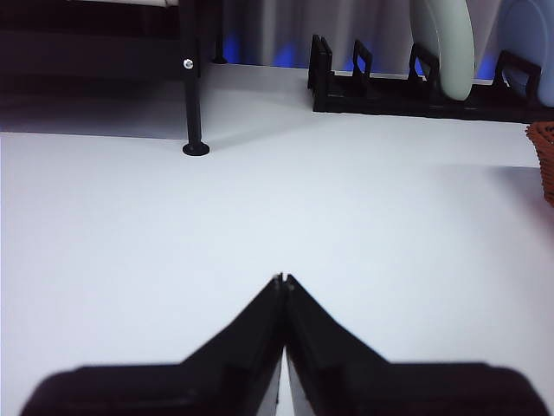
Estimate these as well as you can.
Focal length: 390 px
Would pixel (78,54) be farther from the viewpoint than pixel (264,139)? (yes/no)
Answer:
No
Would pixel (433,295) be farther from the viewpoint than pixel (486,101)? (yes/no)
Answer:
No
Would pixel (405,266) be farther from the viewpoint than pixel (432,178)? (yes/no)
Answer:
No
